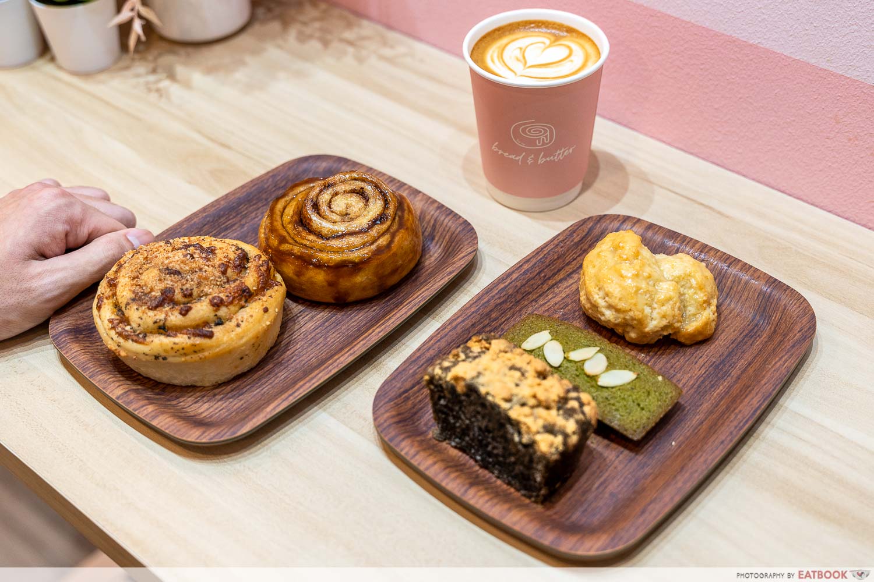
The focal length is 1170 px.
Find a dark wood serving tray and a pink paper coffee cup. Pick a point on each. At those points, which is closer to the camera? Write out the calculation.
Dark wood serving tray: at (611, 459), depth ≈ 57.7 cm
Pink paper coffee cup: at (536, 121), depth ≈ 65.7 cm
Comparison: 57.7 < 65.7
Answer: dark wood serving tray
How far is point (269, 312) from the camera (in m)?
0.616
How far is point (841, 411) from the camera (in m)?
0.607
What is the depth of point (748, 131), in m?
0.720
